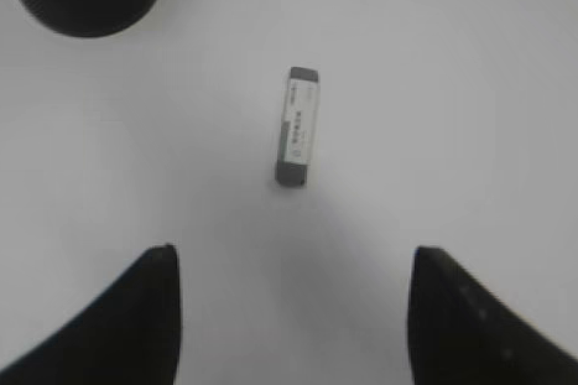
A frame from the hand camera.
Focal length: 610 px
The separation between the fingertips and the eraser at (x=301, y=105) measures 20 cm.
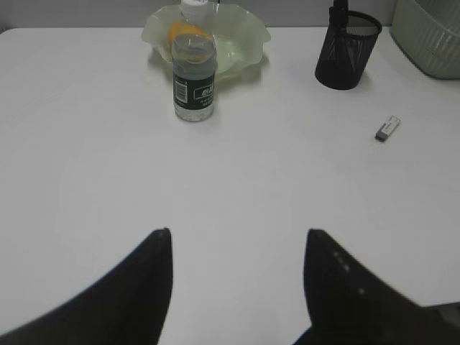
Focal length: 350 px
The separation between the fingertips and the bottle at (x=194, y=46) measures 38 cm.
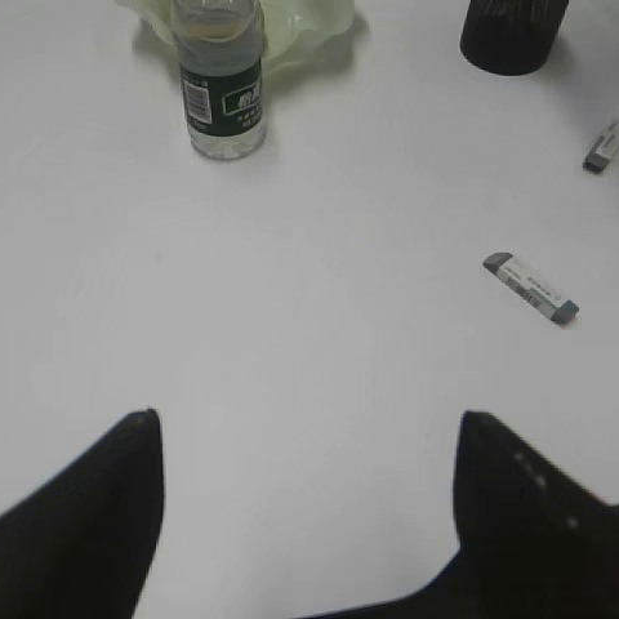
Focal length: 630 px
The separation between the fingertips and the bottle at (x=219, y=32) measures 35 cm.
